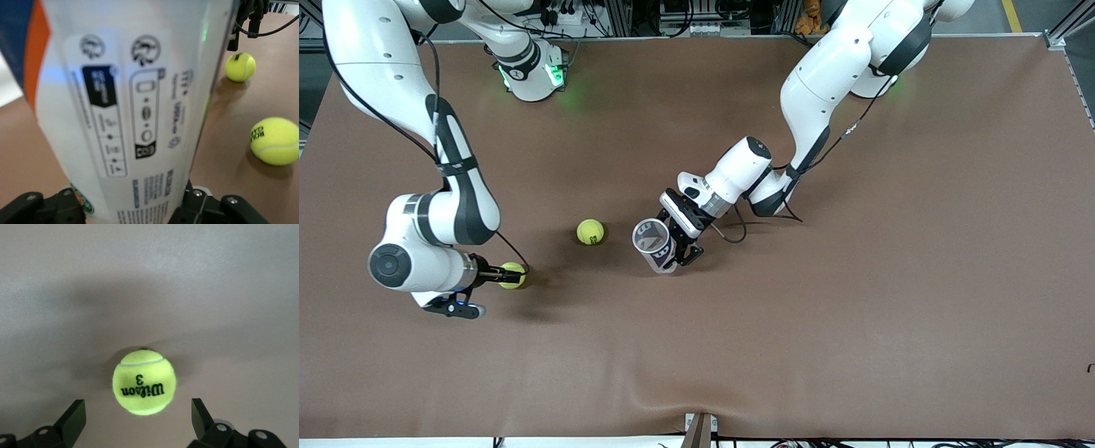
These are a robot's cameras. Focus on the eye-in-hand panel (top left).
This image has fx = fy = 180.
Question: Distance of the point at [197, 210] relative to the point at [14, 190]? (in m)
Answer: about 0.281 m

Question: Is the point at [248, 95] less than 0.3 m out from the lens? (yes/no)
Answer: no

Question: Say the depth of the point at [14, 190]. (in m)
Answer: about 0.257 m

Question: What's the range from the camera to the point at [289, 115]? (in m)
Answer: about 0.359 m

